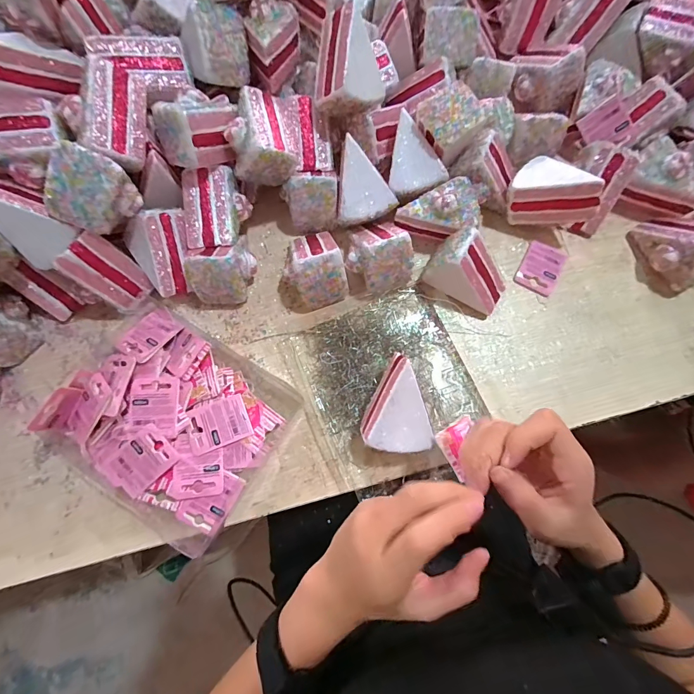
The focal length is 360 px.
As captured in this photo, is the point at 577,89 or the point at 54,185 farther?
the point at 577,89

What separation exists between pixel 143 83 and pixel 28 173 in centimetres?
13.8

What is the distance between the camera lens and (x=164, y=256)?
375mm

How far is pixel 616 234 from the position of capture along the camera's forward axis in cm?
43.5

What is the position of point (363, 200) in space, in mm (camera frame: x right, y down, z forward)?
(18, -157, 385)

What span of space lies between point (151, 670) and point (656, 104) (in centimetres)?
150.3

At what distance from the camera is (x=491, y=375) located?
1.302 ft

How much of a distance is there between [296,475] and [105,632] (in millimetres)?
1058

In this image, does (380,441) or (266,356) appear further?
(266,356)

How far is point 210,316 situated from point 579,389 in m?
0.420

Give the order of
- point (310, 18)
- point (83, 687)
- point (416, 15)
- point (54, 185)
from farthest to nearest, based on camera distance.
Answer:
point (83, 687), point (416, 15), point (310, 18), point (54, 185)

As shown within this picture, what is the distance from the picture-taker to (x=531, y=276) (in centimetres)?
42.1

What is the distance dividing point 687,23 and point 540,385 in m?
0.450

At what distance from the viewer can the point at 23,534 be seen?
1.165 feet

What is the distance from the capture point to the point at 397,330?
1.319ft

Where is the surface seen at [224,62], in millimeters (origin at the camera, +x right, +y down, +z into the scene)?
(-127, -295, 373)

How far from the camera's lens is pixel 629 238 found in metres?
0.432

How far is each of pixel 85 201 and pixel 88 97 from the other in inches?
3.72

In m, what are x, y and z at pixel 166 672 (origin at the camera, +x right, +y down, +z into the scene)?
(-0.465, 0.838, 0.927)

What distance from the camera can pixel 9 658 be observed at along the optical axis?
0.995 meters

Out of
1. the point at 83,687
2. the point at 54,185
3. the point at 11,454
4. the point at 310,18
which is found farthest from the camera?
the point at 83,687

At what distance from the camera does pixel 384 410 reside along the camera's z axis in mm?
320
